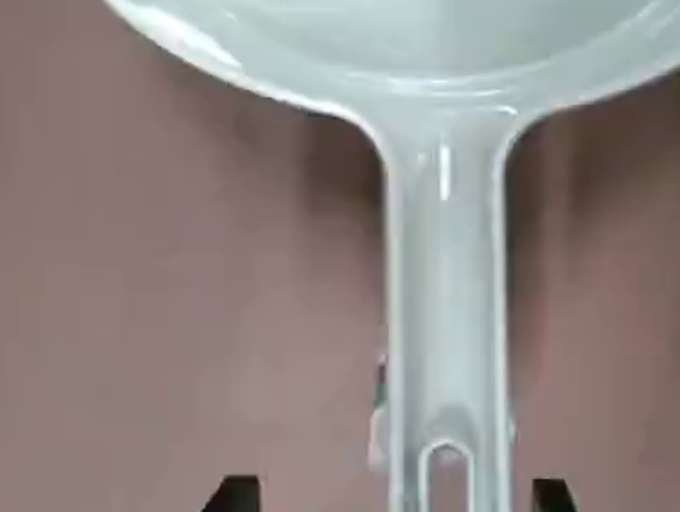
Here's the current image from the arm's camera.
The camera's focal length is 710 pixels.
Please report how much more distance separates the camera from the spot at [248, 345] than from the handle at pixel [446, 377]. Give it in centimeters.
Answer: 9.5 cm more distance.
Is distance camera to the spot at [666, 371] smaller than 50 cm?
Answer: Yes
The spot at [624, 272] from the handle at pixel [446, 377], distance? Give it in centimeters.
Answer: ~10.7 cm
